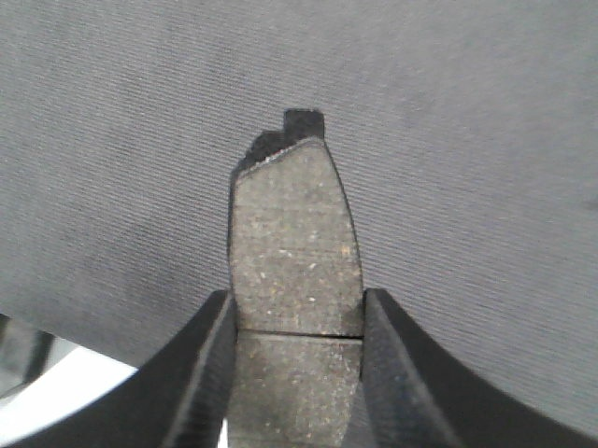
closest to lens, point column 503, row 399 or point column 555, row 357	Point column 503, row 399
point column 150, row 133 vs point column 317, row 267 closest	Point column 317, row 267
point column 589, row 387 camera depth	224 millimetres
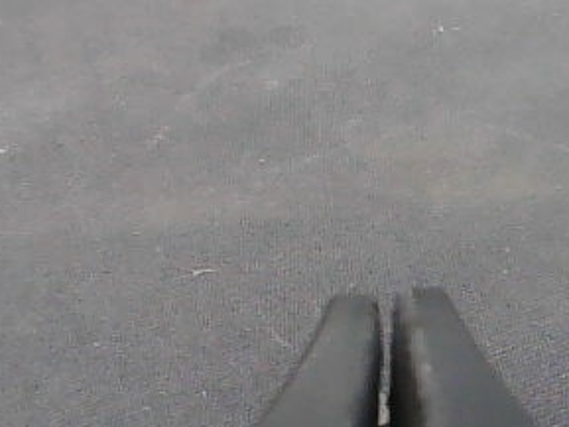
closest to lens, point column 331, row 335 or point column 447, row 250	Point column 331, row 335
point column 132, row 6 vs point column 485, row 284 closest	Point column 485, row 284
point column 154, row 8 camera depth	679 millimetres
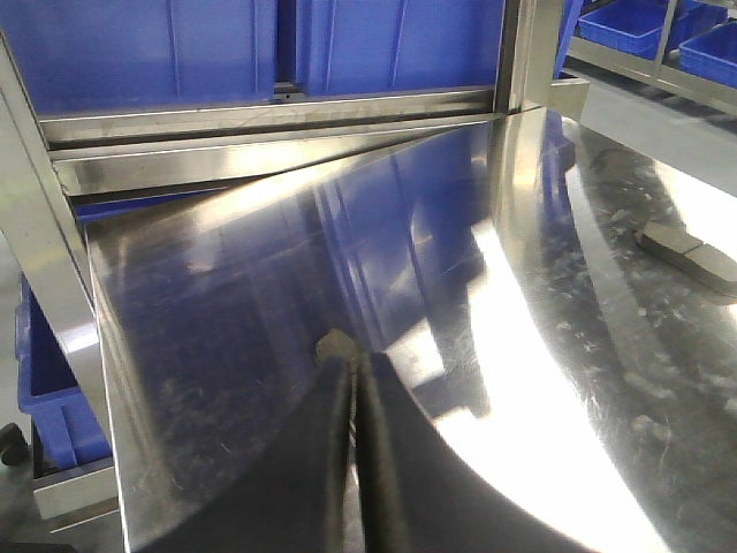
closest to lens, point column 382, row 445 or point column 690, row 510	Point column 382, row 445
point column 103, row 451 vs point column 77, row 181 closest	Point column 77, row 181
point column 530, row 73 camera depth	769 millimetres
